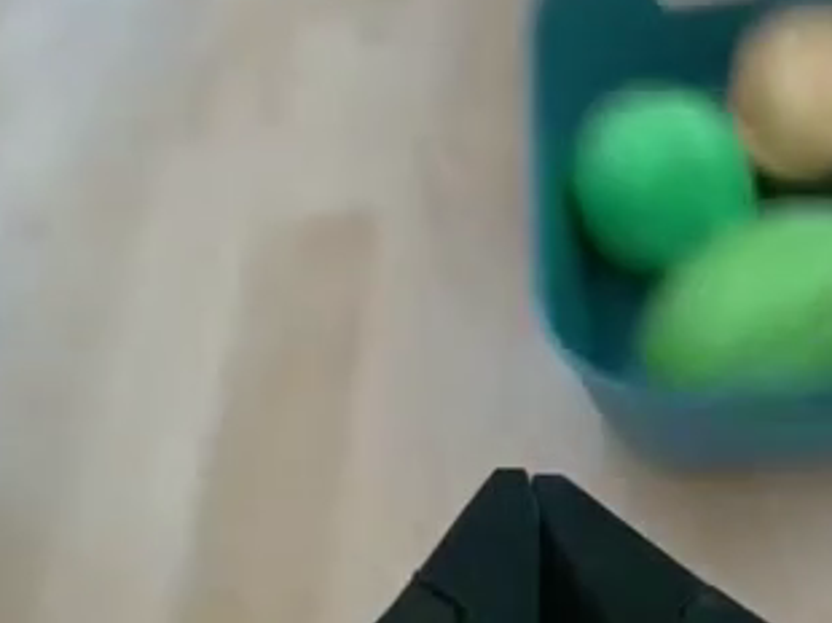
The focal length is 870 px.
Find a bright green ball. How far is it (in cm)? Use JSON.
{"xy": [658, 173], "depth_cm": 20.2}
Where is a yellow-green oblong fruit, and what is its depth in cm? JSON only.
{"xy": [785, 296], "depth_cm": 18.5}
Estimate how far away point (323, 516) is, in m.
0.24
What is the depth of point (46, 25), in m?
0.40
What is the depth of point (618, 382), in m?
0.17
